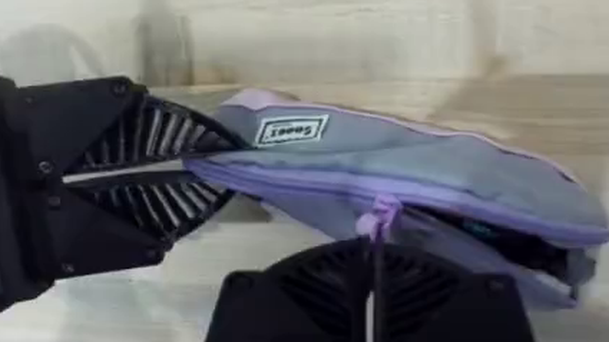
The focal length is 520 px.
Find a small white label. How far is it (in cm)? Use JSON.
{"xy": [283, 130], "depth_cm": 27.3}
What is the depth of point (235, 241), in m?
0.357
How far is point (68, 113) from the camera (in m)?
0.223
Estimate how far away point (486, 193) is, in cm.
22.2
